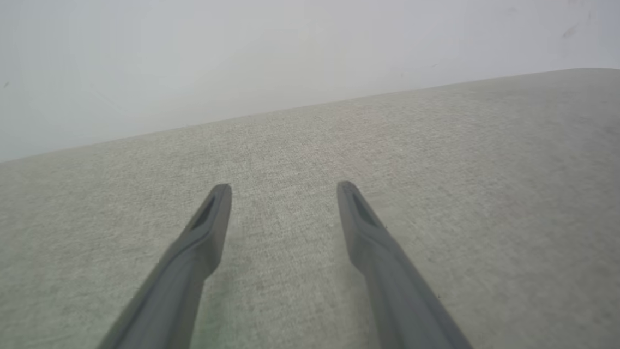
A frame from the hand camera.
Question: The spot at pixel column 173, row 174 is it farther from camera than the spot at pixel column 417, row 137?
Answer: No

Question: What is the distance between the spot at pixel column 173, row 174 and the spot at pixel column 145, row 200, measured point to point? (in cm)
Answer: 2.8 centimetres

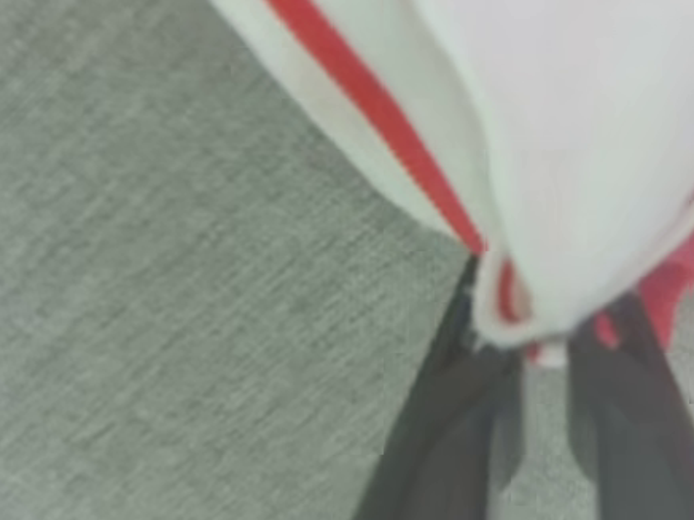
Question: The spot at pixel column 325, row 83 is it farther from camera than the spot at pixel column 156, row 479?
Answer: No

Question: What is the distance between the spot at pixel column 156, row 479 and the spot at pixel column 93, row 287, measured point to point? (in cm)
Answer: 3.4 centimetres

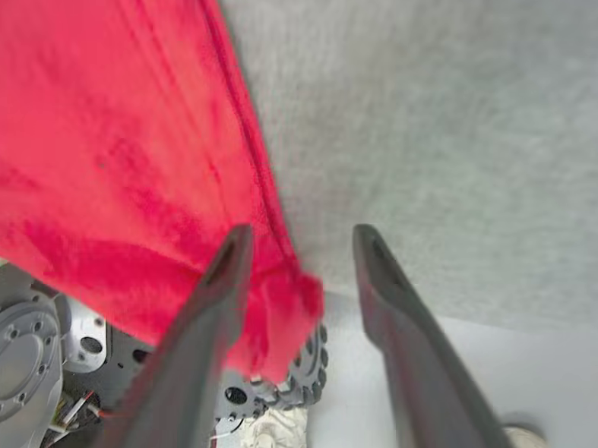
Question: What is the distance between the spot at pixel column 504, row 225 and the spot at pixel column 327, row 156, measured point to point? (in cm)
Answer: 5.6 centimetres

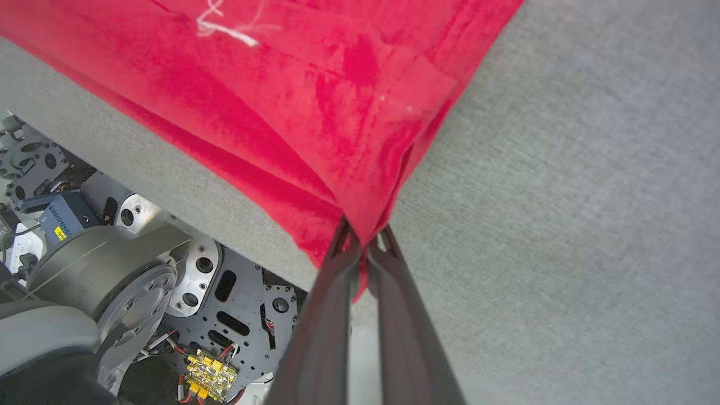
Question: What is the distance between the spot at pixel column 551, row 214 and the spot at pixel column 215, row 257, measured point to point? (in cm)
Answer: 42.6 centimetres

